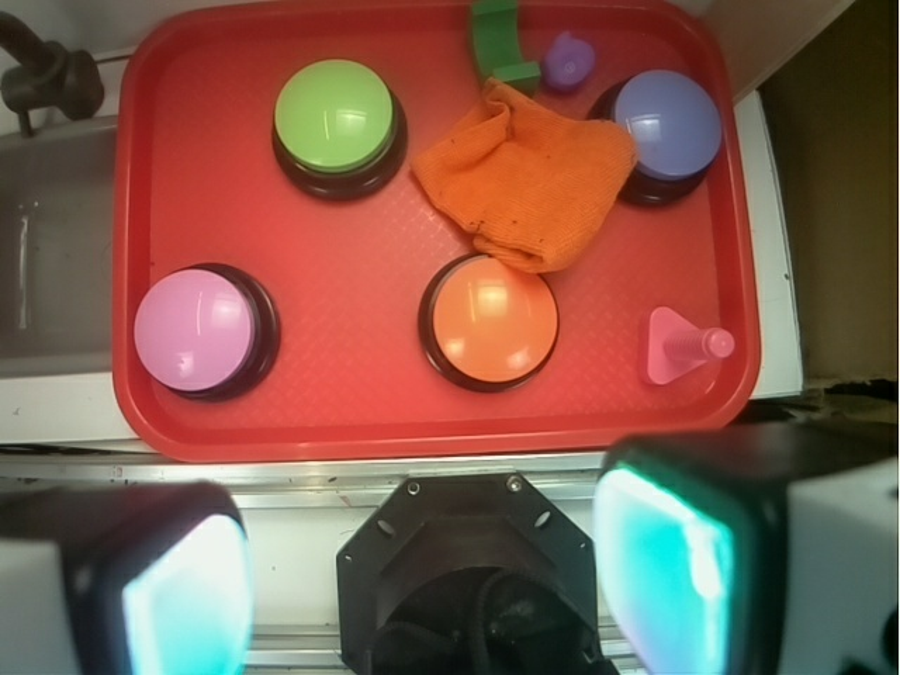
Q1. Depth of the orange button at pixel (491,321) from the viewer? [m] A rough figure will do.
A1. 0.26 metres

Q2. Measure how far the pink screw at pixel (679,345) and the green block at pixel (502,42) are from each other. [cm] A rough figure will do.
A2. 22 centimetres

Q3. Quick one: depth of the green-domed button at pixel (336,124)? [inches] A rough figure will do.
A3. 11 inches

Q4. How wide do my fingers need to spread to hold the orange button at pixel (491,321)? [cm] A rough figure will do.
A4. 8 centimetres

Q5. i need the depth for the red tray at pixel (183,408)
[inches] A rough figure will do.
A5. 11 inches

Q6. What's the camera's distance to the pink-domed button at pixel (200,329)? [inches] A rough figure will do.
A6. 10 inches

